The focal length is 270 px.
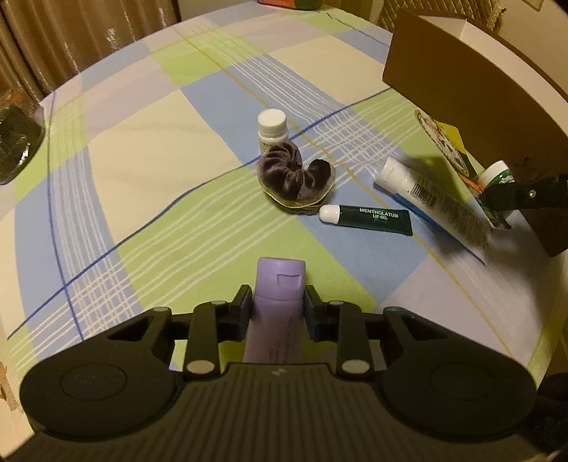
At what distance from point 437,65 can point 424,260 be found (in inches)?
8.93

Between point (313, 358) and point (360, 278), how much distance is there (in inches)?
2.79

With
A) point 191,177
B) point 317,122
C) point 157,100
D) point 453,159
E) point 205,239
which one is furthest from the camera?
point 157,100

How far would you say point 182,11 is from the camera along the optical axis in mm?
954

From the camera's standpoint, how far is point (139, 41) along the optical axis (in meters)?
0.405

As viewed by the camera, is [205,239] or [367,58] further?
[367,58]

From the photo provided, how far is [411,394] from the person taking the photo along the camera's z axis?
0.152 ft

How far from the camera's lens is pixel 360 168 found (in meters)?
0.242

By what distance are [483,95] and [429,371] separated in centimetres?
29.4

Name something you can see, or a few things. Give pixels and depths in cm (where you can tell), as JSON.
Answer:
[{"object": "white-capped bottle", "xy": [272, 126], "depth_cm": 21.2}, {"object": "box wall", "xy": [454, 92], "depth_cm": 22.9}, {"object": "white tube", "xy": [422, 192], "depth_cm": 20.4}, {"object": "dark packet", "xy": [16, 142]}, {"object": "purple tube", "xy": [279, 302], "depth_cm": 13.3}, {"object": "dark scrunchie", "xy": [295, 178], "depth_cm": 19.7}]

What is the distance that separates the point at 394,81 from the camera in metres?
0.301

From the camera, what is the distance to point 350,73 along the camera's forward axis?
1.060 feet

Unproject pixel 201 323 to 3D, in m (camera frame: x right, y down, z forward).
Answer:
(-0.027, 0.034, 0.085)

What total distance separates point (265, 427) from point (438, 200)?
227mm

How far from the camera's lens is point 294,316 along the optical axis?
0.430ft

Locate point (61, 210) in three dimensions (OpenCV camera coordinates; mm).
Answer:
(-248, -19, 227)

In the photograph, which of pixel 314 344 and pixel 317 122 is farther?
pixel 317 122

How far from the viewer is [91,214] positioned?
22.5 cm
